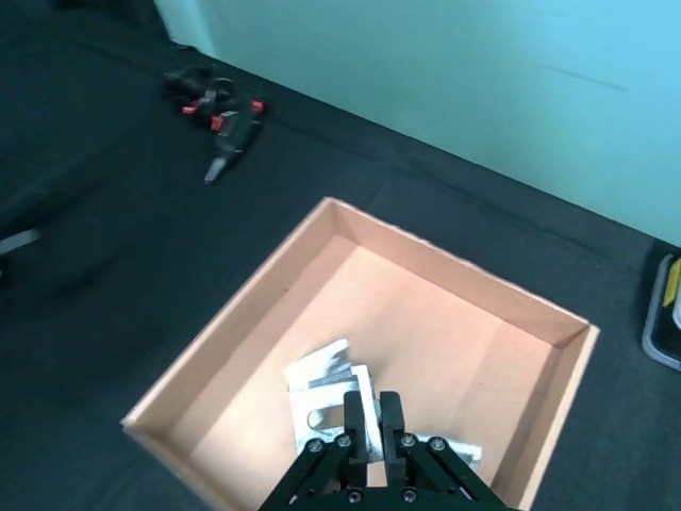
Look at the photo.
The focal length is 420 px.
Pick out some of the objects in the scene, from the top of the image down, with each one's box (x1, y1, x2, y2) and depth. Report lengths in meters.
- black red clamp: [164, 66, 266, 183]; 0.400 m
- cardboard box: [122, 199, 598, 511]; 0.285 m

